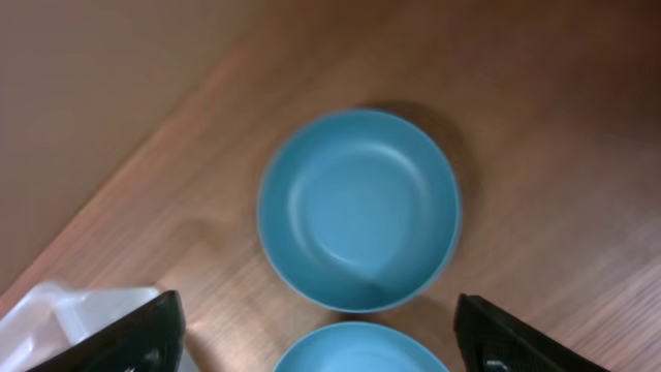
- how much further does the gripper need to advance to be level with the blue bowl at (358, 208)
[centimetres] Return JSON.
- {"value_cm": 26.1}
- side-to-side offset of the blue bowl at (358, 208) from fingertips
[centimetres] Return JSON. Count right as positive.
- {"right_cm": 3.3}
